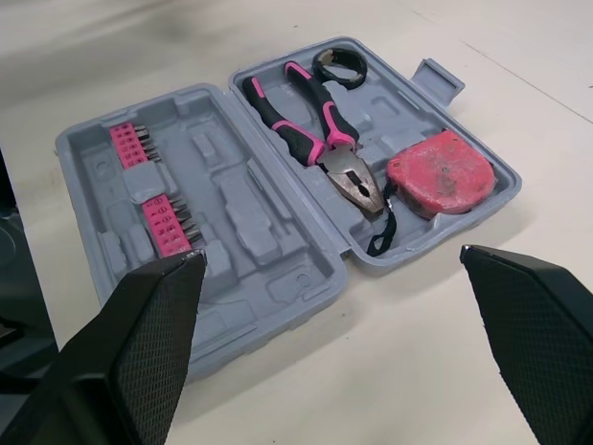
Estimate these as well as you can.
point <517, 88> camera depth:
0.33 meters
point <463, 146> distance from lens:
0.25 meters
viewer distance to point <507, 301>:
0.08 meters
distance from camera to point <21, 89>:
0.33 meters
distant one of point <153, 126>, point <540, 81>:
point <540, 81>
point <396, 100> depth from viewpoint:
0.29 meters
